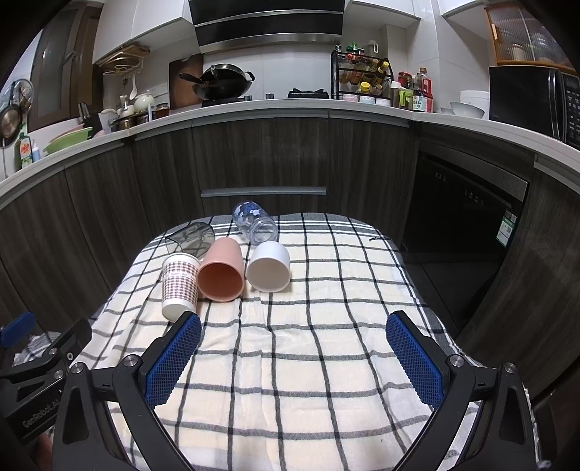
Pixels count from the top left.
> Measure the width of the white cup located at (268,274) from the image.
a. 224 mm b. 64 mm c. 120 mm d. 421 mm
b
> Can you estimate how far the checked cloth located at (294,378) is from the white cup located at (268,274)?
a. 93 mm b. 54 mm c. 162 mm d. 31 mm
c
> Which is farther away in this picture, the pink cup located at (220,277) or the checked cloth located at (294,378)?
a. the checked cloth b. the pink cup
b
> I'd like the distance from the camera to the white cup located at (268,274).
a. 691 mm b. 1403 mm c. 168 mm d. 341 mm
d
